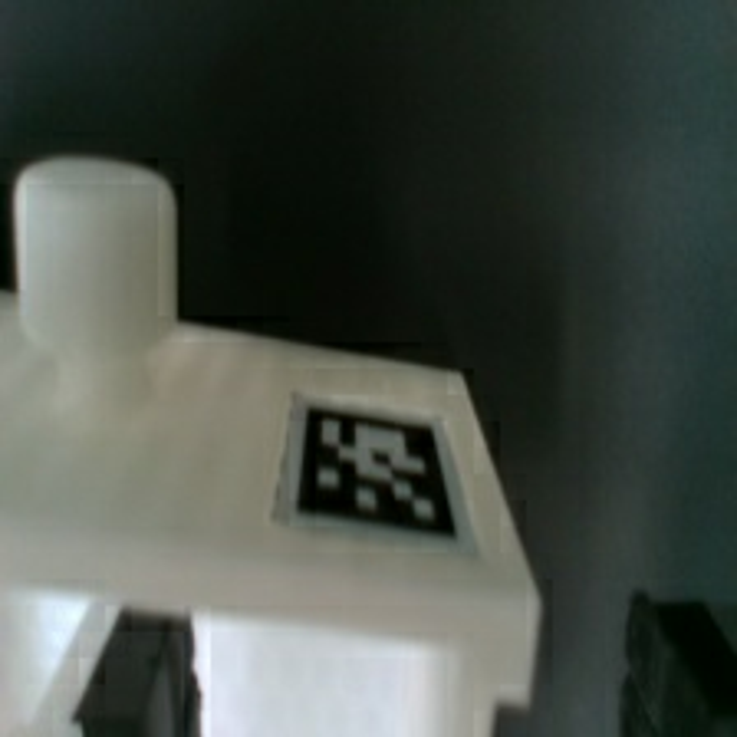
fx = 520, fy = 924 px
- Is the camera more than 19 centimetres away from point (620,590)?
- no
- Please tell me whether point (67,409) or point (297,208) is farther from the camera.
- Point (297,208) is further away.
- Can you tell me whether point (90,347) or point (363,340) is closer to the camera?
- The closer one is point (90,347).
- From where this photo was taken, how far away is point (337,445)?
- I'd estimate 7.4 centimetres.
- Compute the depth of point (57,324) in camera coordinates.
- Estimated at 6.4 centimetres.
